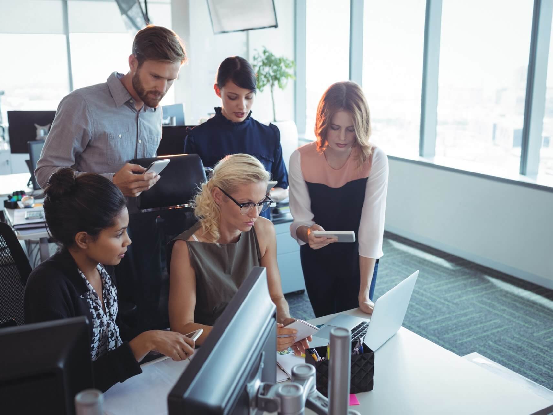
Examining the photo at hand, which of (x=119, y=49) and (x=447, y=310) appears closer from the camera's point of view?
(x=447, y=310)

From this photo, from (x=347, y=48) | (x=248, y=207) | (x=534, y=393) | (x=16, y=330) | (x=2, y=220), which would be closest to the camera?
(x=16, y=330)

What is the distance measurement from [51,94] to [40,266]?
7.41 m

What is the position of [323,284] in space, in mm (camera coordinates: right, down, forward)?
(193, 320, 2113)

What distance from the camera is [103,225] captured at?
1.47 m

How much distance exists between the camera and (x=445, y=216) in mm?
4649

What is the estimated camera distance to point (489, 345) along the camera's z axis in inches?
120

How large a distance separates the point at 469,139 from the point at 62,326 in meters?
4.59

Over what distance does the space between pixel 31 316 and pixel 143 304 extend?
0.86m

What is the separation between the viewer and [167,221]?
2141 millimetres

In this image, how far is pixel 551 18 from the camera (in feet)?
12.7

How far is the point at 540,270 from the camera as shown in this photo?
153 inches

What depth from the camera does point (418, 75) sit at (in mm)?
5222

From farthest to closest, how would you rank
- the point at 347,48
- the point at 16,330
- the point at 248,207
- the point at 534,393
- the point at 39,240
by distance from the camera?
the point at 347,48
the point at 39,240
the point at 248,207
the point at 534,393
the point at 16,330

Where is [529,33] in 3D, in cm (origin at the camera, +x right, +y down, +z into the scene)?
(198, -136, 404)

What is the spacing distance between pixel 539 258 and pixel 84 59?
23.4 ft

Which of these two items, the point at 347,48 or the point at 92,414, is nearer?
the point at 92,414

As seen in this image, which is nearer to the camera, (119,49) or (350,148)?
(350,148)

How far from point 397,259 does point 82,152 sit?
319 cm

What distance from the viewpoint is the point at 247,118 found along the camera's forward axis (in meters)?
2.59

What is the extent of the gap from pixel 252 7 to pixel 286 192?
4.15 meters

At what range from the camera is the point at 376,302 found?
4.32 ft

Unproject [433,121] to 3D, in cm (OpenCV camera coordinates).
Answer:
(155, -85, 507)
